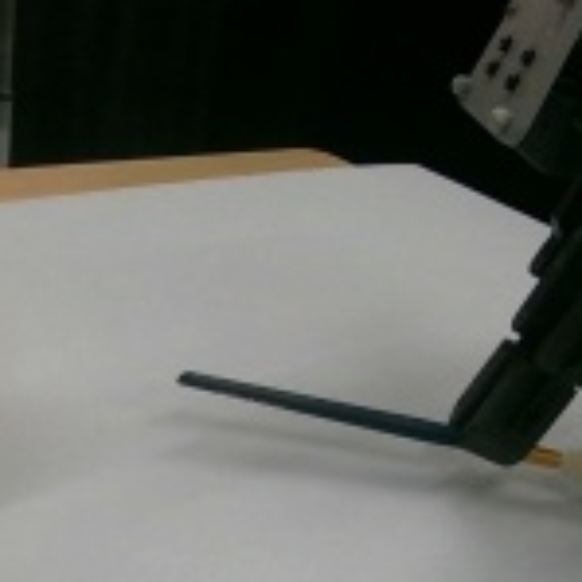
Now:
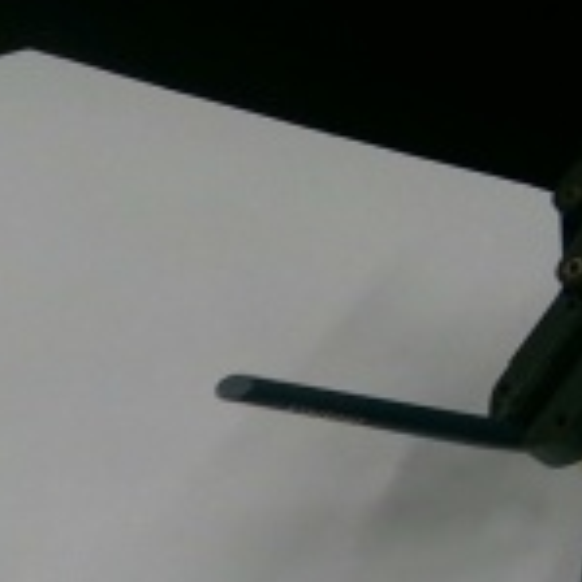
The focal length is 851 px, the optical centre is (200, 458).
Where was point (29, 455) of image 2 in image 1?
[421, 480]
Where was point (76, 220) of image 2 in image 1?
[459, 307]
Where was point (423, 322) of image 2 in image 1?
out of view
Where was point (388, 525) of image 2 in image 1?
out of view
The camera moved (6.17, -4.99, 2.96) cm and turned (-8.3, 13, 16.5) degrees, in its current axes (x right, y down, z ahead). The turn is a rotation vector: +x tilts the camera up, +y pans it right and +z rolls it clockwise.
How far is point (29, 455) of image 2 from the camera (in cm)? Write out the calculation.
Same point in image 1: (421, 480)
Lens distortion: small
Corrected for the turn = (421, 480) rotated by (8.3, -13, -16.5) degrees = (206, 323)
Parallax in x = 206 - 29 = 177 px
Pixels from centre = 206 - 200 = 6 px
Depth = (focal length * move right - pixels from centre * move ahead) / parallax = (851 * 6.17 - 6 * 2.96) / 177 = (5250.67 - 17.76) / 177 = 5232.91 / 177 = 29.6 cm
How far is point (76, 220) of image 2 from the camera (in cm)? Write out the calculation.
Same point in image 1: (459, 307)
Lens distortion: small
Corrected for the turn = (459, 307) rotated by (8.3, -13, -16.5) degrees = (196, 143)
Parallax in x = 196 - 76 = 120 px
Pixels from centre = 196 - 200 = -4 px
Depth = (focal length * move right - pixels from centre * move ahead) / parallax = (851 * 6.17 - (-4) * 2.96) / 120 = (5250.67 - (-11.84)) / 120 = 5262.51 / 120 = 43.9 cm
